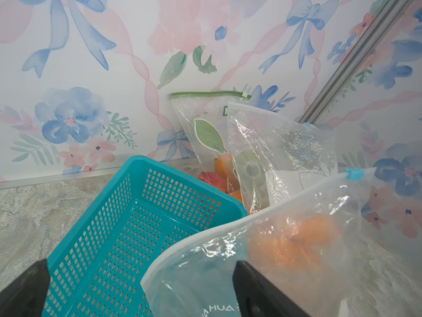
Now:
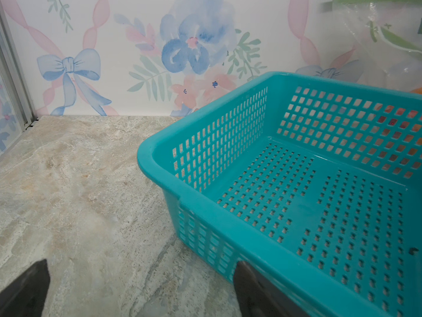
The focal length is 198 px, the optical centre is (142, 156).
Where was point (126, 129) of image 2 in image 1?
[14, 209]
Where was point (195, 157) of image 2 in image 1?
[62, 277]
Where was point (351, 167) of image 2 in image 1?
[182, 223]
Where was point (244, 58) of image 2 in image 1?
[118, 129]
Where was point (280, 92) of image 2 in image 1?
[140, 171]
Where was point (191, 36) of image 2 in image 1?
[68, 117]
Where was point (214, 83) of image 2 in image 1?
[97, 147]
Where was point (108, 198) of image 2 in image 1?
out of view
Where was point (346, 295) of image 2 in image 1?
out of view
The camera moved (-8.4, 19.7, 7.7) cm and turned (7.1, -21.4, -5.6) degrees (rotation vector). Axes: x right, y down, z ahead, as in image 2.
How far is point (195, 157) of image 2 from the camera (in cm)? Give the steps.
Match in image 1: (62, 277)
Lens distortion: small, but non-square pixels can throw off triangulation
Depth by eye ≈ 22.2 cm
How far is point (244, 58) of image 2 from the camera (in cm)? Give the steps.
Match in image 1: (118, 129)
Lens distortion: small, but non-square pixels can throw off triangulation
Depth by eye ≈ 42.1 cm
